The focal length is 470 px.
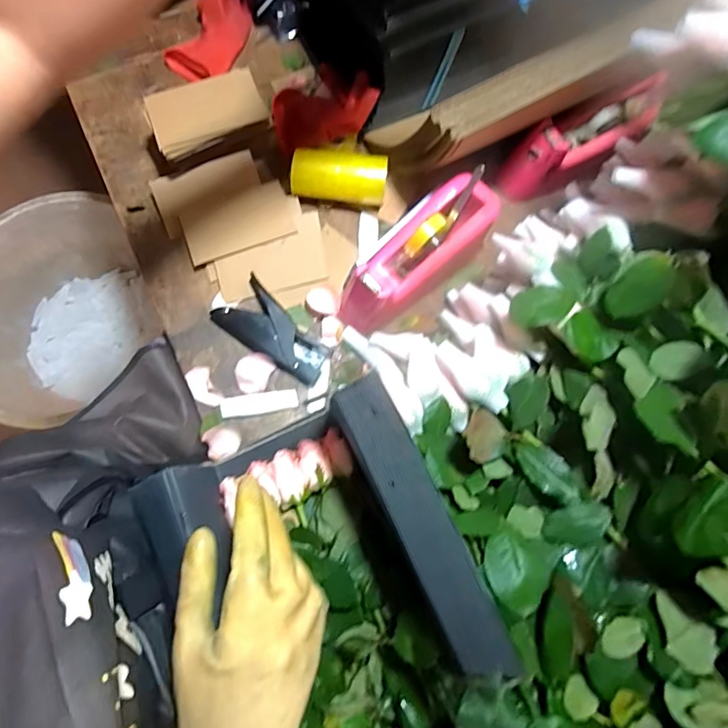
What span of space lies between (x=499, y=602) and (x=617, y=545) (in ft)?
0.43

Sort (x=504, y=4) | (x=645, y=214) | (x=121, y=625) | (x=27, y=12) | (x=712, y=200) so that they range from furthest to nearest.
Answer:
(x=504, y=4) > (x=645, y=214) > (x=712, y=200) > (x=121, y=625) > (x=27, y=12)

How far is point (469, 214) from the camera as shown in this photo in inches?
20.81

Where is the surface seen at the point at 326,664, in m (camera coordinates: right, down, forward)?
(-0.040, 0.272, 0.466)

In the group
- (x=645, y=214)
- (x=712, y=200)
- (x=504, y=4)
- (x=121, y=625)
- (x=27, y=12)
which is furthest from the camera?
(x=504, y=4)

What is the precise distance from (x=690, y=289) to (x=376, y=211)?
1.132 feet

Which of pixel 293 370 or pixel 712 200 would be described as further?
pixel 293 370

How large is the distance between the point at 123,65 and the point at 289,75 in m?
0.25

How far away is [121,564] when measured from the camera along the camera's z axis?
1.304 feet

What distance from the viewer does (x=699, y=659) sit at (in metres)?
0.45

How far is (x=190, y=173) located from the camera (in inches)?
22.00

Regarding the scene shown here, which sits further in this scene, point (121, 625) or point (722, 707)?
point (722, 707)

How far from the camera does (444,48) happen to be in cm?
54.5

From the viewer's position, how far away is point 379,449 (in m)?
0.37

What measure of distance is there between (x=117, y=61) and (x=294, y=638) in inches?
29.66

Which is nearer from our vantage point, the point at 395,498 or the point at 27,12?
the point at 27,12

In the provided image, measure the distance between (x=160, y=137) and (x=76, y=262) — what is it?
0.89 metres

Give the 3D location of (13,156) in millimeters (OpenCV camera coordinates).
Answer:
(-1097, -646, 1260)

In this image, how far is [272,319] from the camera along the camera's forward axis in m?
0.55

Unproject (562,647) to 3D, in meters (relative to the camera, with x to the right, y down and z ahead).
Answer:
(0.146, 0.212, 0.409)

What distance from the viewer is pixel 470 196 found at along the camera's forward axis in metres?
0.53

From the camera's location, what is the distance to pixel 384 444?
0.37 meters

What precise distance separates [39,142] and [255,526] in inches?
61.27
